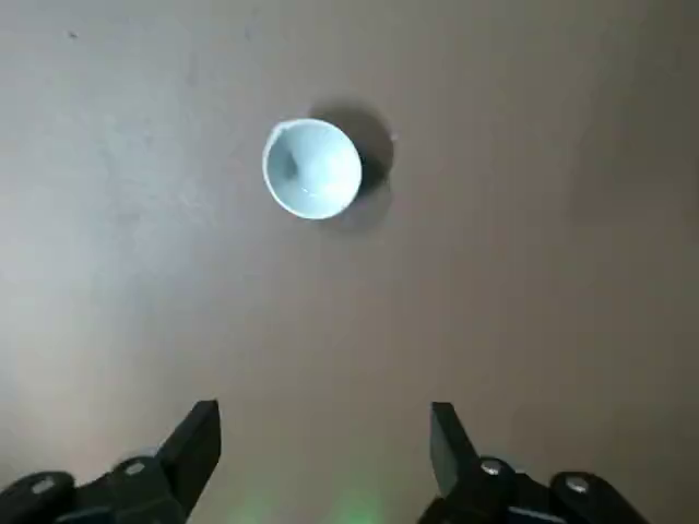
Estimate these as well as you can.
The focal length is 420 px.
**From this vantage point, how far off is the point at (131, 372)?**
It's roughly 0.418 metres from the lens.

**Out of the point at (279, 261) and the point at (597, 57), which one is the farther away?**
The point at (279, 261), it's more distant.

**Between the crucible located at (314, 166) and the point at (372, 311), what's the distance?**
Estimated: 0.126 metres.

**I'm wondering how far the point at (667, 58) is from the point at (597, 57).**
Approximately 0.037 metres.

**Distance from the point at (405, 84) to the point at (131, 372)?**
It comes to 0.369 metres.

